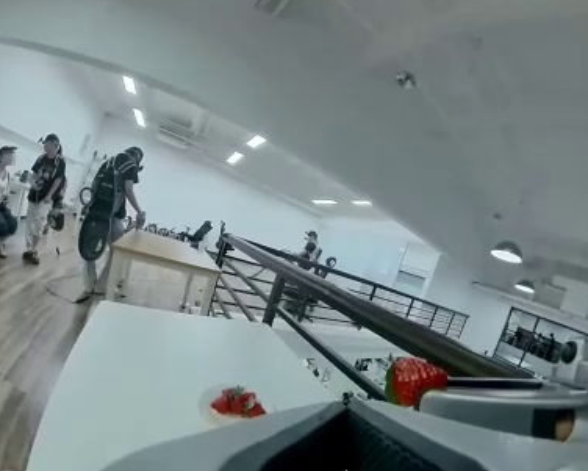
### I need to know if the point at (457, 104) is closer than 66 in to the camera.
no

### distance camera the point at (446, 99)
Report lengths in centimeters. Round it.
250 cm

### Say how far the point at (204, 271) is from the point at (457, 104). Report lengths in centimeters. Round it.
337 cm

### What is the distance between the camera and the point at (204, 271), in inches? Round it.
70 in

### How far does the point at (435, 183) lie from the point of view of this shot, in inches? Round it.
145 in

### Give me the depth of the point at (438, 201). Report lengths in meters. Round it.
3.89 m

